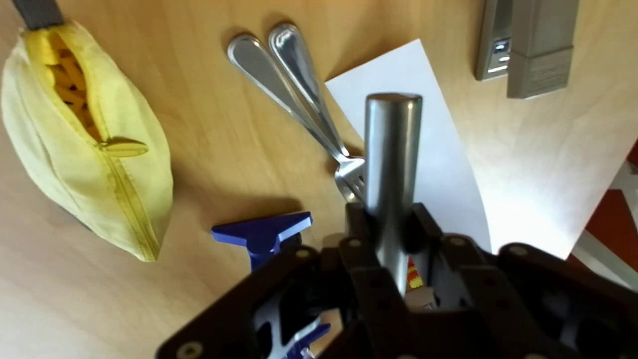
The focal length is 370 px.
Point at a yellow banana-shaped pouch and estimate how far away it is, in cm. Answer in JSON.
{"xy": [82, 126], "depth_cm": 20.5}
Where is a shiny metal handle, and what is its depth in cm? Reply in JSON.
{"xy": [286, 41], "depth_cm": 24.7}
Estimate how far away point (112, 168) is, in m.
0.239
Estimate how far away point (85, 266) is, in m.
0.372
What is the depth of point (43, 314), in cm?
41.4
